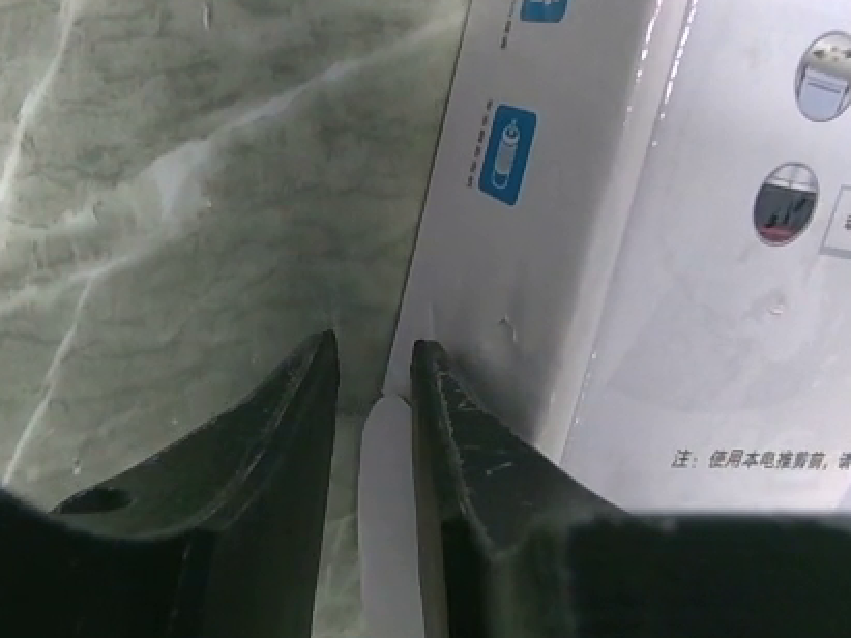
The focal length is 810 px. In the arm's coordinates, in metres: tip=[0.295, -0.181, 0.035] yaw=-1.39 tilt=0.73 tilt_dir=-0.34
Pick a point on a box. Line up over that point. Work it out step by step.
Box: at (744, 253)
Spot straight below the gripper: (334, 317)
Offset right in the image ~ 0.043 m
Offset up in the image ~ 0.026 m
Image right, in the arm's axes = (cos(yaw), sin(yaw)) = (cos(-1.39), sin(-1.39)) = (0.180, -0.984)
Image up, in the arm's axes = (-sin(yaw), cos(yaw)) = (0.984, 0.180)
Move = offset right * image right + offset up * image up = 0.043 * (0.180, -0.984) + 0.026 * (0.984, 0.180) = (0.033, -0.038) m
Target = tip + move = (0.295, -0.181) + (0.033, -0.038) = (0.328, -0.219) m
Distance to move = sqrt(0.033**2 + (-0.038)**2) = 0.050 m
Lined up already (within 0.02 m)? 0.050 >= 0.02, so no
